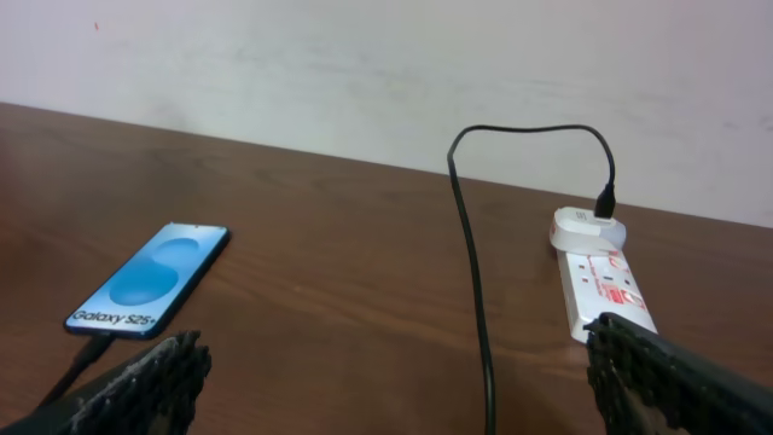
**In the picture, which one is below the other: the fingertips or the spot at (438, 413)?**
the spot at (438, 413)

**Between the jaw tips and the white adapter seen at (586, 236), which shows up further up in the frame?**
the white adapter seen at (586, 236)

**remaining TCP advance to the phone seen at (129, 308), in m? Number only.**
0.187

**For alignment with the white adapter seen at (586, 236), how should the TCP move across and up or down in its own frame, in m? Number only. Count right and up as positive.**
[0.205, -0.113]

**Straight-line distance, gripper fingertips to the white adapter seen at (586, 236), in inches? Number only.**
14.4

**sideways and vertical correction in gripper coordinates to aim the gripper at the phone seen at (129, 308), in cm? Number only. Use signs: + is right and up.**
[-21.0, -13.2]

